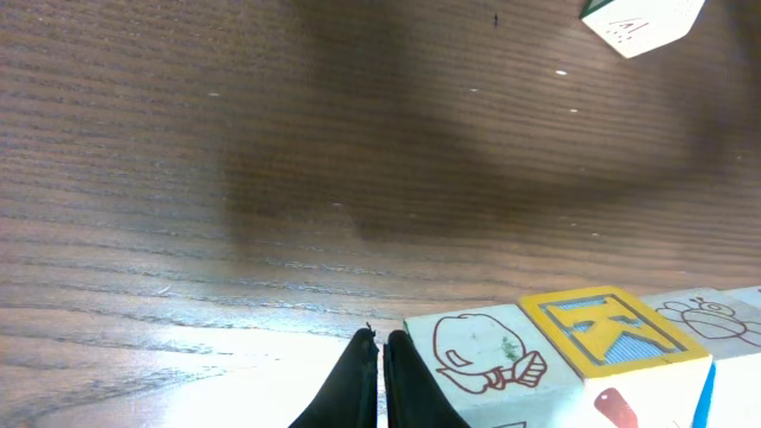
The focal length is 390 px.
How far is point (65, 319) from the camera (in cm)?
12.8
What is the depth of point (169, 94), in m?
0.132
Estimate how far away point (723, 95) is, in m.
0.196
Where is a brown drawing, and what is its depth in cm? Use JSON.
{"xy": [484, 358], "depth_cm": 8.2}
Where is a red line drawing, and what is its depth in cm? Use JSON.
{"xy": [611, 404], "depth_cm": 8.0}
